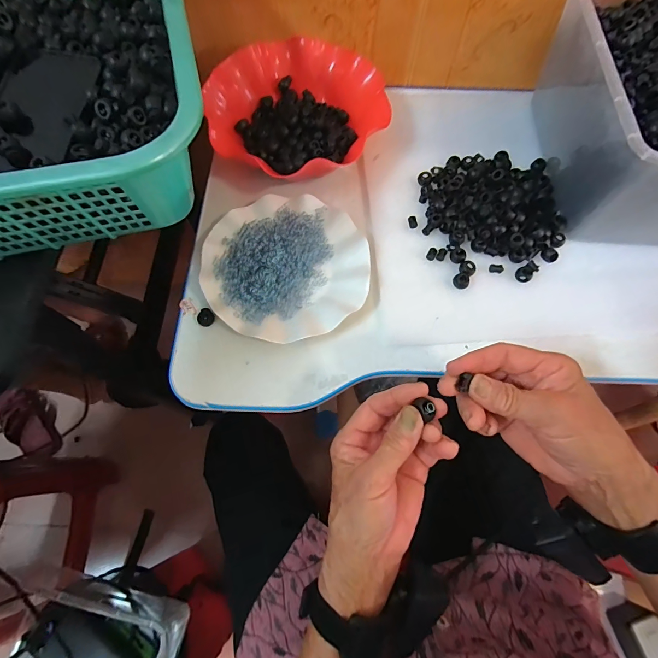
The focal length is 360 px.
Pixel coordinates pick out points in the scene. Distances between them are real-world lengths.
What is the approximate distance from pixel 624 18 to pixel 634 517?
49.1cm

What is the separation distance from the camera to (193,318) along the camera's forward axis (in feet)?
1.302

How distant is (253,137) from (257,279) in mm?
217

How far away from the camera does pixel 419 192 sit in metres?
0.451

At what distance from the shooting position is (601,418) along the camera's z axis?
24.2cm

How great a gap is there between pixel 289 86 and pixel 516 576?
2.193 ft

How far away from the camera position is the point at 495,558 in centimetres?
40.3

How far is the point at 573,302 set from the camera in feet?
1.327

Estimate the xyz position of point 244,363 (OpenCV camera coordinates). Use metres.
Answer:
(-0.088, 0.036, 0.373)

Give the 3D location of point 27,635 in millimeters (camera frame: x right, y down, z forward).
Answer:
(-460, 468, 547)

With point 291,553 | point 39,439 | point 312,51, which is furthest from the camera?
point 39,439

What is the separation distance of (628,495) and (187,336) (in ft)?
1.299

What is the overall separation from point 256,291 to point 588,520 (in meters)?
0.350

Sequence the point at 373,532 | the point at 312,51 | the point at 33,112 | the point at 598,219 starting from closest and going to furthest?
the point at 373,532 → the point at 33,112 → the point at 598,219 → the point at 312,51

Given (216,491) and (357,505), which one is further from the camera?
(216,491)

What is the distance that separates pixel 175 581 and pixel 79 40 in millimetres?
908

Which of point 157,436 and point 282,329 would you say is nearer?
point 282,329

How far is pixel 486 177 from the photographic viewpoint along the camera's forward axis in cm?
44.3

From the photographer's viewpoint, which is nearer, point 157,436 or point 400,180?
point 400,180

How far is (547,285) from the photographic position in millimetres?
406

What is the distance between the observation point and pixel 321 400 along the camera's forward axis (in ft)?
1.205

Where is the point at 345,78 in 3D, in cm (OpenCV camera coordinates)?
(2.3, -34.6, 49.4)

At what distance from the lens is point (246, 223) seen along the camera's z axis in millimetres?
418
